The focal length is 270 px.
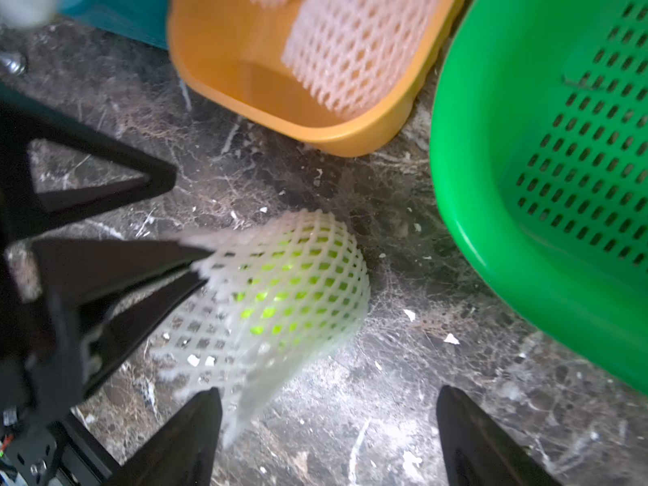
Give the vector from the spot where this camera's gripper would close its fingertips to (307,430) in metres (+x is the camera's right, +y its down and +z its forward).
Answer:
(-0.013, 0.078, 0.107)

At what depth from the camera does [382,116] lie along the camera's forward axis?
0.412 ft

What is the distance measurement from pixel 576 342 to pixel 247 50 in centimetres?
25.8

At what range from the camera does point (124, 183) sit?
0.15 meters

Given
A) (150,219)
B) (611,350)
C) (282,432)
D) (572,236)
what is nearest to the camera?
(611,350)

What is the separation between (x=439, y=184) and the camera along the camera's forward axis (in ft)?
0.29

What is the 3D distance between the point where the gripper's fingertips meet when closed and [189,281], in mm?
80

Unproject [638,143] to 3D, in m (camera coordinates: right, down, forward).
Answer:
(0.163, -0.048, 0.142)

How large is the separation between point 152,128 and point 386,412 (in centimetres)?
30.5

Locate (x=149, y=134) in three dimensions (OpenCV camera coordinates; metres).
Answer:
(-0.168, -0.097, 0.265)

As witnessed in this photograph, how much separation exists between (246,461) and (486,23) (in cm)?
28.6

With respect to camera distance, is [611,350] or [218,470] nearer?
[611,350]

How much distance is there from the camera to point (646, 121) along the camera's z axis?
0.14m

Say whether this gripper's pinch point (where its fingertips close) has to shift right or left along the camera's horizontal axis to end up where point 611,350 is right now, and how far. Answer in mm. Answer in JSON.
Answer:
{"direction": "right", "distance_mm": 78}

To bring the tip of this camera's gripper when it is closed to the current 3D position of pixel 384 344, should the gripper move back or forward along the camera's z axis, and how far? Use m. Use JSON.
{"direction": "forward", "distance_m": 0.091}

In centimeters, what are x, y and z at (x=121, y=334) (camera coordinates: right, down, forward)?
(-8.4, 3.5, 11.2)

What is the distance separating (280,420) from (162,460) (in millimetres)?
165

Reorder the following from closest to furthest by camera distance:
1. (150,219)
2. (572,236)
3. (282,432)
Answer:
(572,236), (282,432), (150,219)

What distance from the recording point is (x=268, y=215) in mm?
219

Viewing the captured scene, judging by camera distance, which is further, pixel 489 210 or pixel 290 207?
pixel 290 207

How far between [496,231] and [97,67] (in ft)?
1.31

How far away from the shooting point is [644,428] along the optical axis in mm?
140

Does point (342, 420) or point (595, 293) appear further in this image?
point (342, 420)

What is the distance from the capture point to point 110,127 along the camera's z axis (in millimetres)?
284

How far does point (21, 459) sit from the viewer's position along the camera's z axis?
292 millimetres

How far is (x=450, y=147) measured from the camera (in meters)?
0.09

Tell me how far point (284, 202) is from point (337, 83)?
88 millimetres
